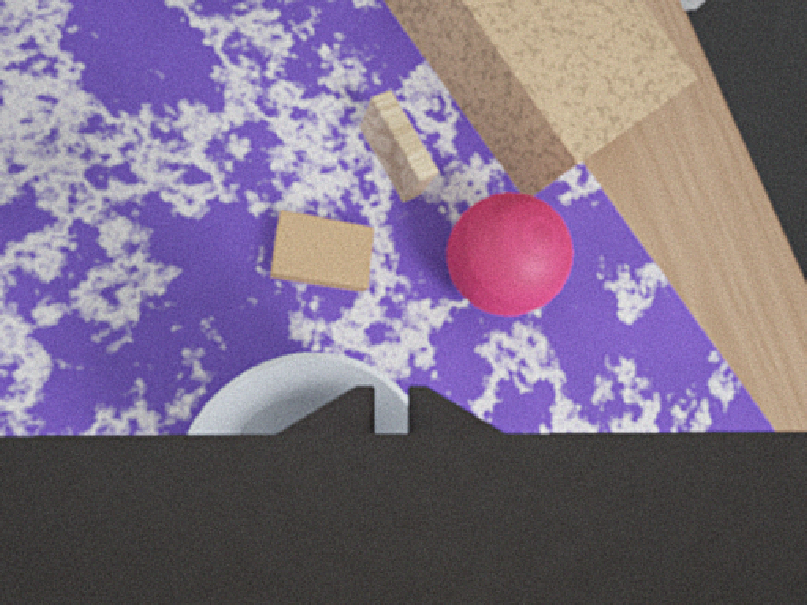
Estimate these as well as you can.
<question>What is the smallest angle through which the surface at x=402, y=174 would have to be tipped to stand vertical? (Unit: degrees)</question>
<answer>0°</answer>
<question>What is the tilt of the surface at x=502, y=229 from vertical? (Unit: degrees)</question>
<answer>55°</answer>
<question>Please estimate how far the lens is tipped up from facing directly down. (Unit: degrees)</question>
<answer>21°</answer>
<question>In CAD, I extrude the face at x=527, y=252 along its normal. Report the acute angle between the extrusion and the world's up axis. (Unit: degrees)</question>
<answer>22°</answer>
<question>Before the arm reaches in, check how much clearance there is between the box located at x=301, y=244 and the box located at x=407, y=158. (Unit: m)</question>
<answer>0.030 meters</answer>
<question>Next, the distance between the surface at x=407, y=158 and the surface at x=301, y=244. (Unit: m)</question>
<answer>0.073 meters</answer>
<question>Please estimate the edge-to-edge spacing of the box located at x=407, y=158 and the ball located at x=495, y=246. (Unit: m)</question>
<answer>0.026 meters</answer>
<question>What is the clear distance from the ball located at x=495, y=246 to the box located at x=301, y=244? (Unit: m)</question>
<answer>0.041 meters</answer>
